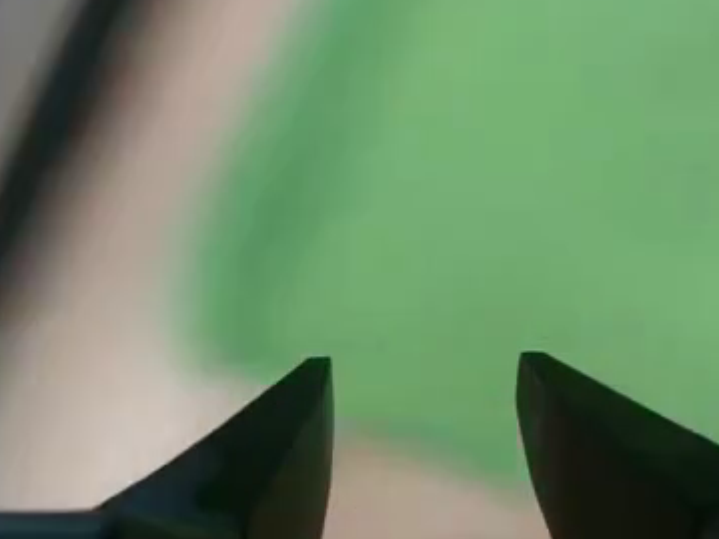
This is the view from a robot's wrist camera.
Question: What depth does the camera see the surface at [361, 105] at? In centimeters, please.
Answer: 20.1 cm

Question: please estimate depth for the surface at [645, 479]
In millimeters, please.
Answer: 65 mm

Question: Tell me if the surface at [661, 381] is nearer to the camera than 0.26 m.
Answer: yes

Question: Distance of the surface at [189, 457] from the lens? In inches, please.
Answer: 2.7 in

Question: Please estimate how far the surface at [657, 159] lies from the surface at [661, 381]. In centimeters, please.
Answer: 6.6 cm

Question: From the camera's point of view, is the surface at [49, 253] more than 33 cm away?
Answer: no

